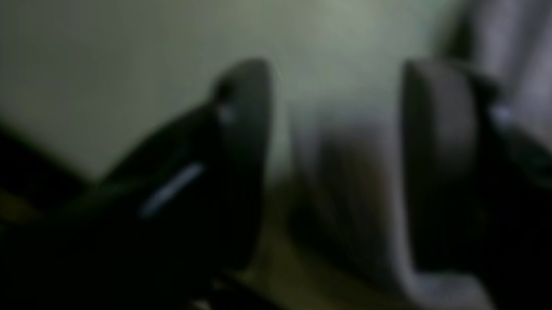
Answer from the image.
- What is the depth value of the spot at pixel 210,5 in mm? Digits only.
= 163
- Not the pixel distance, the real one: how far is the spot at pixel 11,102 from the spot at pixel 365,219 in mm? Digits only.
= 113
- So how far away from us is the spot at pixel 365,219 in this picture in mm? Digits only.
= 159
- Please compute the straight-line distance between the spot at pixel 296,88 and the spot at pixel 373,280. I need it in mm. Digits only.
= 66
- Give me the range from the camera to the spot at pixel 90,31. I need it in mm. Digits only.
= 162
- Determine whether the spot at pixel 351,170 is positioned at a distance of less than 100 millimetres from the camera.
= no
